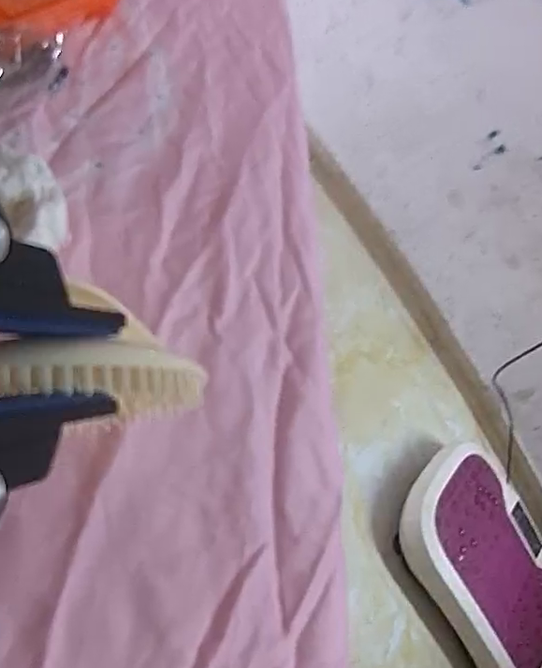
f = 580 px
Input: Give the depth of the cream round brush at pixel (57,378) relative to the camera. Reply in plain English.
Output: Depth: 103mm.
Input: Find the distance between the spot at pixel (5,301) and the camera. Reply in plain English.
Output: Its depth is about 83mm.
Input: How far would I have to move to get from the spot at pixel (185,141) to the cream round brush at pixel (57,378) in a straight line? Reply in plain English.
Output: Just about 156mm.
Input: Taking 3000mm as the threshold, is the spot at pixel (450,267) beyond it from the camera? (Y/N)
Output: N
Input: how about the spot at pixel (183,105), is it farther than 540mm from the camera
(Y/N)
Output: N
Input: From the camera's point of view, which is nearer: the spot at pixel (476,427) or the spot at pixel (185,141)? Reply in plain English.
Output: The spot at pixel (185,141) is in front.
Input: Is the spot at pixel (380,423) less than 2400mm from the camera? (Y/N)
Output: Y
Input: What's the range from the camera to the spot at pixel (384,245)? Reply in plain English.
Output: Approximately 1502mm.
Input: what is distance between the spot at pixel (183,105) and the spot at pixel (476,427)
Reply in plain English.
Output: It comes to 1480mm.
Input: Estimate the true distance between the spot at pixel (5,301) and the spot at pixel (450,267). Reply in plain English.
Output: Just about 1430mm.
